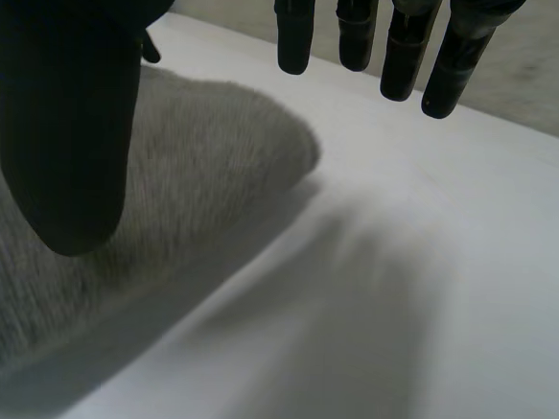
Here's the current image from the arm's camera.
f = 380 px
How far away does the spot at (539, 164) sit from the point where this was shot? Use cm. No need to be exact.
~43 cm

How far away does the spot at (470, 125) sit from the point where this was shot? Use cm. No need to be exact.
~51 cm

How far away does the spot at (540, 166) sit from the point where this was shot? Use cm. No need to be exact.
~43 cm

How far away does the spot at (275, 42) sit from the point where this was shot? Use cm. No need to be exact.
~76 cm

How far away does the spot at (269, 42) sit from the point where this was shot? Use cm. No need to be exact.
~76 cm

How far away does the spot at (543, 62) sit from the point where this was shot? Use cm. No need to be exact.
~52 cm

